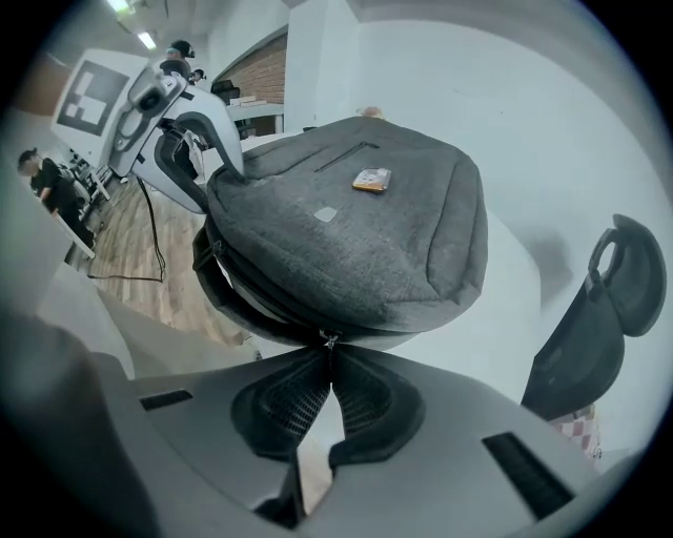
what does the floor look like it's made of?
it looks like wood or wood-style planks.

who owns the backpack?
can't tell from the photo

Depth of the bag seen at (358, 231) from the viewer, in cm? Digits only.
14.5

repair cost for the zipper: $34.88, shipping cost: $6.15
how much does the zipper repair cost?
the zipper repair costs $34.88.

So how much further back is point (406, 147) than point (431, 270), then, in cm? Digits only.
12.1

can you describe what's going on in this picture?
a gripper's dark jaws are closed near the zipper of a grey backpack lying on a white surface, while another gripper reaches in from the left. behind it is a bright room with white walls, and a few people can be seen in the background on the left.

